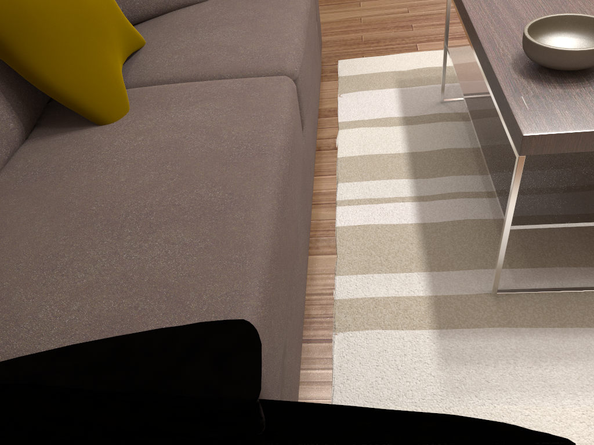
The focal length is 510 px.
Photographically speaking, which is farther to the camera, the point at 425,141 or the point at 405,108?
the point at 405,108

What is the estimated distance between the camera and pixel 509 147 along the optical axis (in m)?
1.57

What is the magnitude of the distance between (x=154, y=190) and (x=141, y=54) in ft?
2.64

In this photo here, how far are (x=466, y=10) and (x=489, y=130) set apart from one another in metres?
0.39

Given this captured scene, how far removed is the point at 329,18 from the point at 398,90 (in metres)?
1.02

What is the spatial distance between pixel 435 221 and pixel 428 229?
5cm

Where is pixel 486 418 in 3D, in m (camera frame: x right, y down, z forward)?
(0.46, 0.47, 1.24)

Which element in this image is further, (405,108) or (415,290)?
(405,108)

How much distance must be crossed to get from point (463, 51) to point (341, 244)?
97 centimetres

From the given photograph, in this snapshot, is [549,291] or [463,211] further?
[463,211]

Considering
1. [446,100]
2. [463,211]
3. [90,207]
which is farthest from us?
[446,100]

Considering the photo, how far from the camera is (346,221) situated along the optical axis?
1.81m

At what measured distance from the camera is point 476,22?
1576 mm

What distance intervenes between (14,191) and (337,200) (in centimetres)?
107

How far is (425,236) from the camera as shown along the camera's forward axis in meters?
1.71

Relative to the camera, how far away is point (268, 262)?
981 millimetres

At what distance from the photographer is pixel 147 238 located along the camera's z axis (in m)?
1.01

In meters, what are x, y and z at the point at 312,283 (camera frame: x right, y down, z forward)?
(0.05, 0.19, 1.63)

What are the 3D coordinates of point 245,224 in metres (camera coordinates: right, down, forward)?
(-0.10, 0.00, 1.03)

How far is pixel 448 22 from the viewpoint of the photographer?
2.05m

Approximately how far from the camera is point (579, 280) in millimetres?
1498

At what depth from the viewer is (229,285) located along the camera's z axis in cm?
92

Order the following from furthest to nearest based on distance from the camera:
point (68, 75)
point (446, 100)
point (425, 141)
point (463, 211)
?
point (446, 100) → point (425, 141) → point (463, 211) → point (68, 75)
